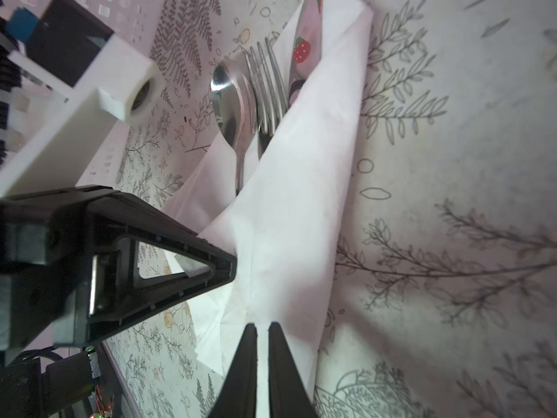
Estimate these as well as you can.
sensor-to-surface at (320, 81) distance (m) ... 0.096
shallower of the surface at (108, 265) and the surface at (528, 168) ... surface at (528, 168)
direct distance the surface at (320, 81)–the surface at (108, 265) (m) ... 0.125
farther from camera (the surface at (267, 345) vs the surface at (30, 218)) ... surface at (267, 345)
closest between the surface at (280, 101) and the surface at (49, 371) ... surface at (280, 101)
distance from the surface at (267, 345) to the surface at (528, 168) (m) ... 0.113
